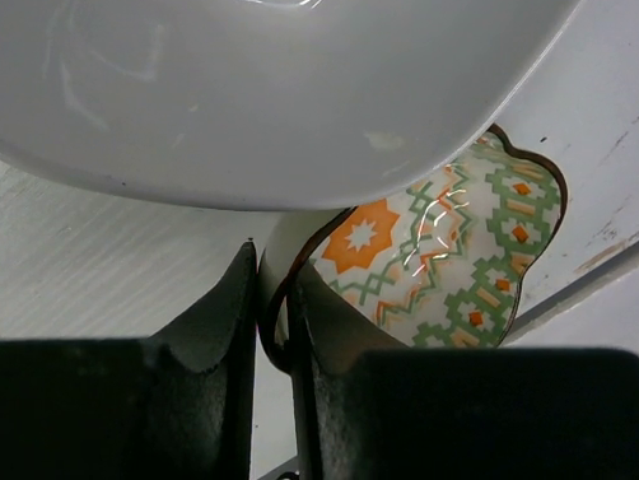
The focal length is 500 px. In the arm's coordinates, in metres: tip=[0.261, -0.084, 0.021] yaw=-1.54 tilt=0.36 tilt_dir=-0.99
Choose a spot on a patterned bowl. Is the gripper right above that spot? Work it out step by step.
Patterned bowl: pixel (460, 251)
Spot straight below the gripper: (260, 210)
Gap right in the image ≈ 0.064 m
Gap up in the image ≈ -0.019 m
Image right, in the arm's axes = (cos(yaw), sin(yaw)) = (cos(-1.54), sin(-1.54)) = (0.031, -1.000)
Image up, in the arm's axes = (-sin(yaw), cos(yaw)) = (1.000, 0.031)
Move = gap right * image right + gap up * image up = 0.064 * (0.031, -1.000) + (-0.019) * (1.000, 0.031) = (-0.017, -0.065) m
Target = tip + move = (0.261, -0.084) + (-0.017, -0.065) = (0.244, -0.149) m
Distance to move = sqrt((-0.017)^2 + (-0.065)^2) = 0.067 m
Lined up (within 0.02 m)? 0.067 >= 0.02, so no
